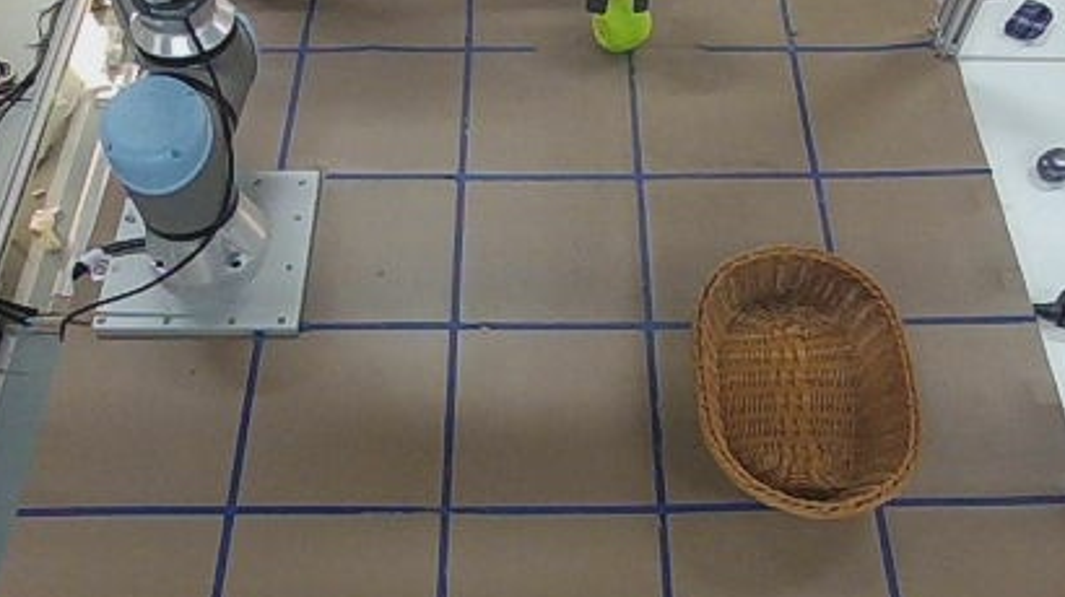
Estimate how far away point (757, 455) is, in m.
1.075
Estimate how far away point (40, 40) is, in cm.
239.0
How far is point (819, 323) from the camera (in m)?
1.161
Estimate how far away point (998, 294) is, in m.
1.195
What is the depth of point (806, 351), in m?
1.142
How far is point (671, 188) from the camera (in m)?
1.292
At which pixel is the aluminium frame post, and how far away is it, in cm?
(949, 37), 137.5 cm
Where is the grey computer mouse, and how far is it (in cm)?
(1058, 162), 139.0 cm
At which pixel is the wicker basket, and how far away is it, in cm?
(822, 421), 109.6 cm
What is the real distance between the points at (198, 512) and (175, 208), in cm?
34.1
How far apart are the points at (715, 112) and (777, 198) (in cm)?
17.2
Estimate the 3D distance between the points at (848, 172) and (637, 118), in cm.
29.8
